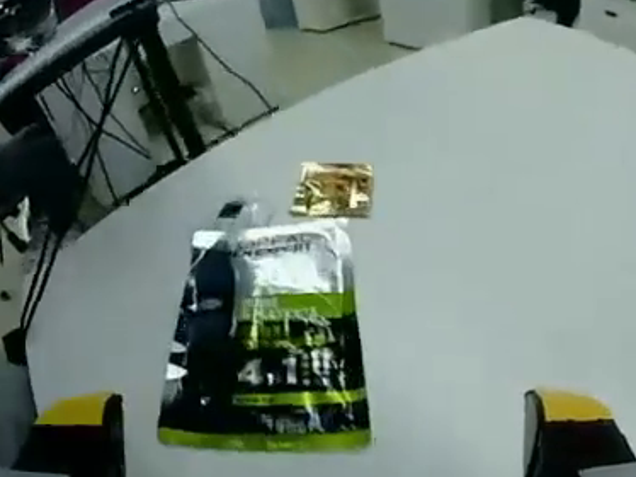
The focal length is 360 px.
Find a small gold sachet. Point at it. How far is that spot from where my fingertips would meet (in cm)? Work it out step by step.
Where the fingertips would meet: at (352, 388), depth ≈ 12.8 cm
Small gold sachet: at (332, 188), depth ≈ 29.2 cm
Forward = object depth − fingertip depth = 29.2 − 12.8 = 16.4 cm
Right of the fingertips ≈ -0.3 cm
Down from the fingertips ≈ -9.8 cm
Distance = √(forward² + right² + down²) = √(16.4² + (-0.3)² + (-9.8)²) = 19.1 cm
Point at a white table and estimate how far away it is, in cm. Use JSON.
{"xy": [575, 179], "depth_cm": 26.1}
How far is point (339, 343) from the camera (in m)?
0.197
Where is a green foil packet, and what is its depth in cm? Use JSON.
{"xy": [269, 341], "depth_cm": 20.3}
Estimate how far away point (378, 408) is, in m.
0.170
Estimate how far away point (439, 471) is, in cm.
14.1
